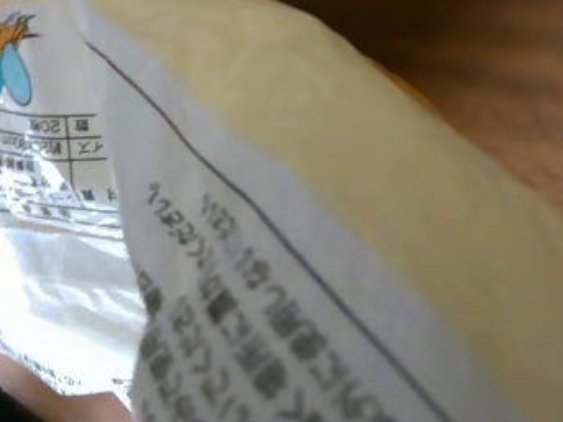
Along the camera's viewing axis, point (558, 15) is ten centimetres out.
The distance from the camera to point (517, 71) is ten centimetres.
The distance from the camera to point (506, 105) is eleven centimetres.
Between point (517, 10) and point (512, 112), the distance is two centimetres.
